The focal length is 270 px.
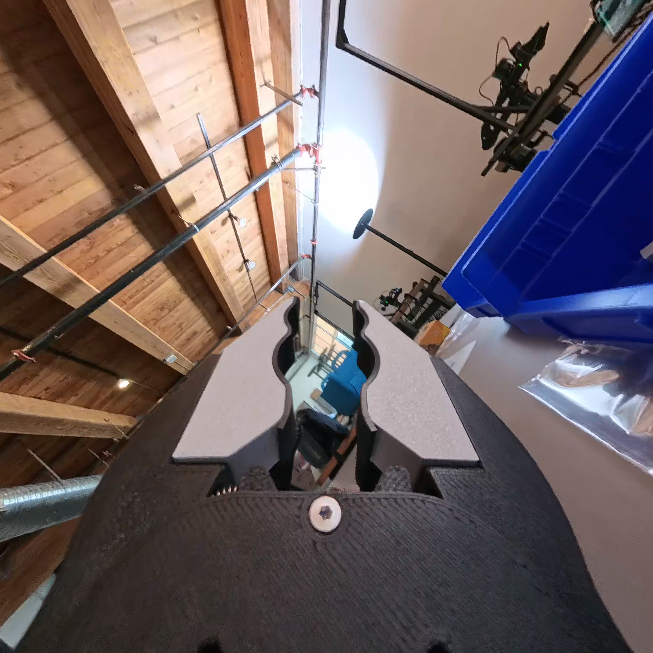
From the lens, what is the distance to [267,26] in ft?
7.518

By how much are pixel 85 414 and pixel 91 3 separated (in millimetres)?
3884

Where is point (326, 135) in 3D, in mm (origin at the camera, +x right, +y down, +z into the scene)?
(2, -2161, 3100)

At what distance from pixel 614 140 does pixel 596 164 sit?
2.0cm

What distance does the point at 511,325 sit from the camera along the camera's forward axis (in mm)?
368

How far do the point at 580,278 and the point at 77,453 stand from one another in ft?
18.407

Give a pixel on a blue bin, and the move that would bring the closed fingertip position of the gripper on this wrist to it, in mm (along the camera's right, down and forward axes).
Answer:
(565,219), offset (199, -74, 73)

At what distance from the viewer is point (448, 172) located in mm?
2609

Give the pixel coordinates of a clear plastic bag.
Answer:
(600, 396)

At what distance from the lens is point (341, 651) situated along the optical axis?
0.037 meters

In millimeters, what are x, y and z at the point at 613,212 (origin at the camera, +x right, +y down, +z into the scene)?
(225, -90, 215)

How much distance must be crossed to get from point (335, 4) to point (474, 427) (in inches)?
132.25

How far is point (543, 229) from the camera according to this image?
0.757 feet

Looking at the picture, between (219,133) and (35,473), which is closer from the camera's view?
(219,133)

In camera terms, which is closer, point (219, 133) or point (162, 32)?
point (162, 32)

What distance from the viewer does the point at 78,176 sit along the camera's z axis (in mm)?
2105

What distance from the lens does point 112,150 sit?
2188 mm

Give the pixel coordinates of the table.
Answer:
(578,488)

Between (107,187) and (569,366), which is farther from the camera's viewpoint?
(107,187)

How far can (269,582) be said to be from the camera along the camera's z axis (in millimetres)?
43
